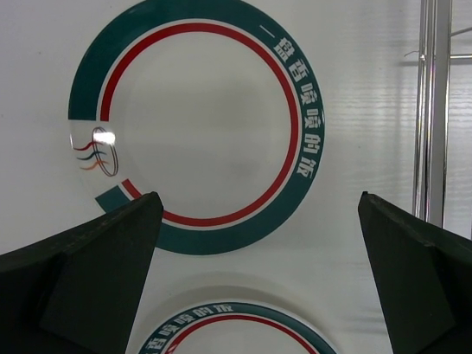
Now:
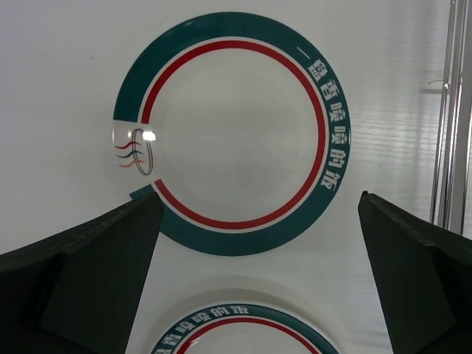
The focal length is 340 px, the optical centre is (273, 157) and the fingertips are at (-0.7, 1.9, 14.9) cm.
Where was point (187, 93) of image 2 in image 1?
[146, 84]
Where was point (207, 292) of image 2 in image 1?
[189, 292]
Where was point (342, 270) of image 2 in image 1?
[327, 260]
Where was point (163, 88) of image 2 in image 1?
[121, 81]
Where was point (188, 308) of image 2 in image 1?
[170, 310]
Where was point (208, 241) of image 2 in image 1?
[185, 241]
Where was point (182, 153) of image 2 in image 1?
[148, 150]
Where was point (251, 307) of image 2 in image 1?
[235, 305]
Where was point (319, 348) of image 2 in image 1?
[309, 341]
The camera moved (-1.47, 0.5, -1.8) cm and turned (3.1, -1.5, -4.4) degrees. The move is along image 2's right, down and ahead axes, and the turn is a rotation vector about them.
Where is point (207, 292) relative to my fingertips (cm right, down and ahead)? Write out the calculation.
In image 1: (189, 292)
Lens distortion: small
With the camera's turn undone = (189, 292) rotated by (-3.1, 1.5, 4.4) degrees = (186, 306)
Disparity in x = 186 - 207 = -21 px
Pixels from centre = 186 - 273 = -87 px
Depth = (focal length × move right - pixels from centre × move ahead) / disparity = (340 × (-1.47) - (-87) × (-1.8)) / (-21) = (-499.8 - 156.6) / (-21) = -656.4 / (-21) = 31.3 cm
Right of the camera = (x - centre x) × depth / focal length = (207 - 273) × 31.3 / 340 = -6.1 cm
Down from the camera = (y - centre y) × depth / focal length = (292 - 157) × 31.3 / 340 = 12.4 cm
From the fingertips = (right, down, depth) - fingertips = (-6.1, 12.4, 31.3) - (-0.7, 1.9, 14.9) = (-5.4, 10.5, 16.4) cm
Is that point where the fingertips would close? no
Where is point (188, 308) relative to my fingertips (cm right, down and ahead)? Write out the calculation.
In image 1: (170, 310)
Lens distortion: small
With the camera's turn undone = (170, 310) rotated by (-3.1, 1.5, 4.4) degrees = (165, 323)
Disparity in x = 165 - 188 = -23 px
Pixels from centre = 165 - 273 = -108 px
Depth = (focal length × move right - pixels from centre × move ahead) / disparity = (340 × (-1.47) - (-108) × (-1.8)) / (-23) = (-499.8 - 194.4) / (-23) = -694.2 / (-23) = 30.2 cm
Right of the camera = (x - centre x) × depth / focal length = (188 - 273) × 30.2 / 340 = -7.5 cm
Down from the camera = (y - centre y) × depth / focal length = (308 - 157) × 30.2 / 340 = 13.4 cm
From the fingertips = (right, down, depth) - fingertips = (-7.5, 13.4, 30.2) - (-0.7, 1.9, 14.9) = (-6.8, 11.5, 15.3) cm
Is that point where the fingertips would close? no
